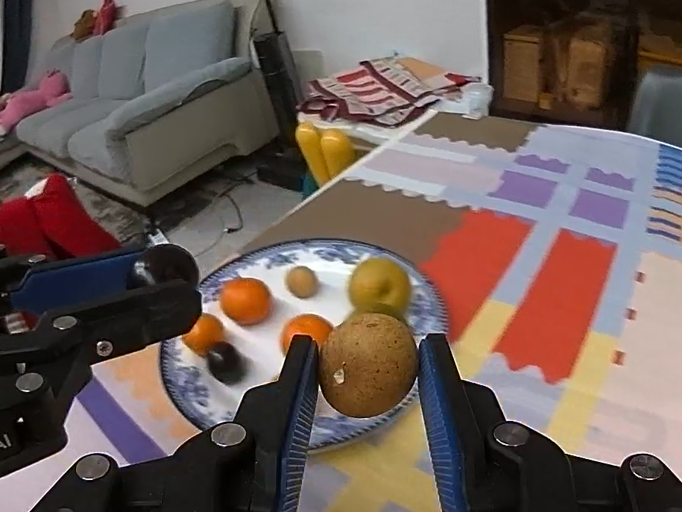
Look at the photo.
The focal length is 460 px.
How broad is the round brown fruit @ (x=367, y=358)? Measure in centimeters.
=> 2.5 cm
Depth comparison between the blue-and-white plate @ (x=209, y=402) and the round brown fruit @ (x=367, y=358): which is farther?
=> The blue-and-white plate
